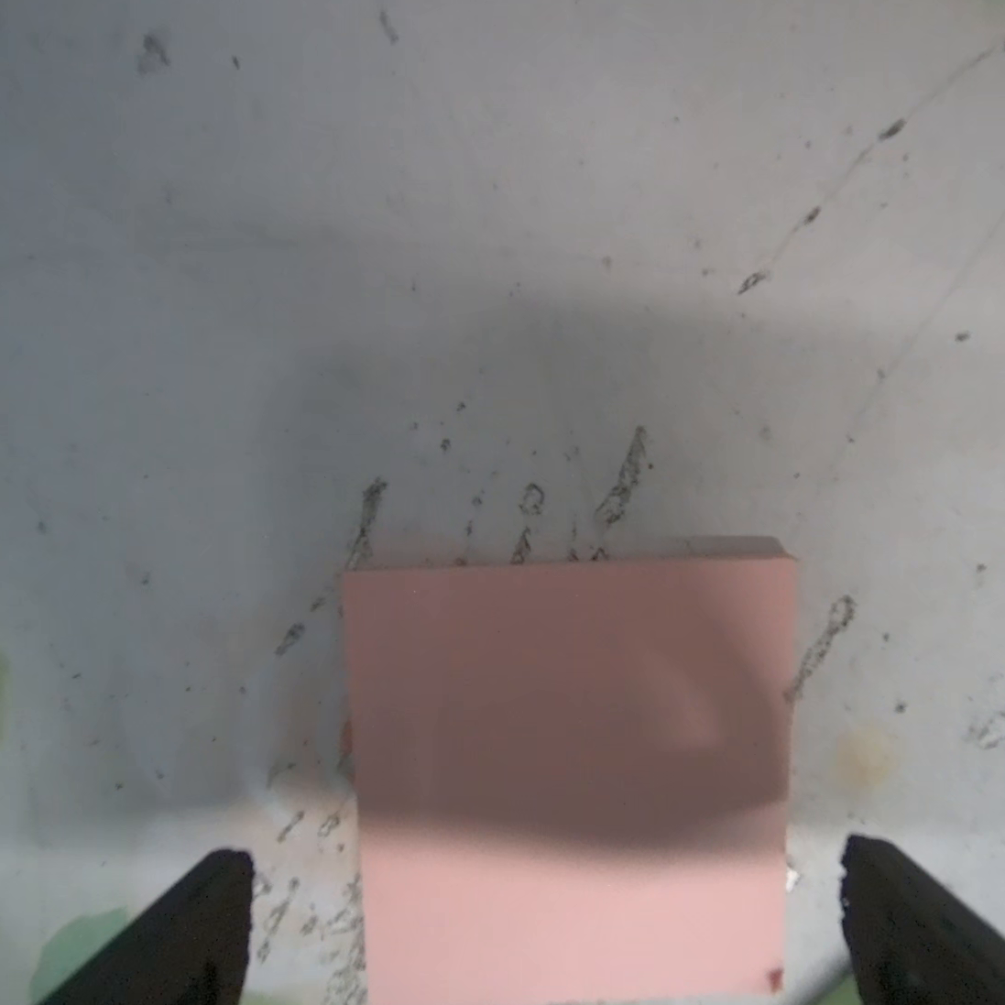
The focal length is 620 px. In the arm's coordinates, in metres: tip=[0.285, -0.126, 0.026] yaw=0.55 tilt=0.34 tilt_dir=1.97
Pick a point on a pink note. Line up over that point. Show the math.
Pink note: at (575, 715)
Spot straight below the gripper: (545, 832)
Error right in the picture ≈ 0.004 m
Error up in the picture ≈ 0.018 m
Picture right, in the arm's axes = (cos(yaw), sin(yaw)) = (cos(0.55), sin(0.55)) = (0.853, 0.523)
Picture up, in the arm's axes = (-sin(yaw), cos(yaw)) = (-0.523, 0.853)
Move = error right × picture right + error up × picture up = 0.004 × (0.853, 0.523) + 0.018 × (-0.523, 0.853) = (-0.006, 0.017) m
Goal = tip + move = (0.285, -0.126) + (-0.006, 0.017) = (0.279, -0.109) m
Distance to move = √((-0.006)² + 0.017²) = 0.018 m
Lined up before moving (within 0.02 m)? 0.018 < 0.02, so yes
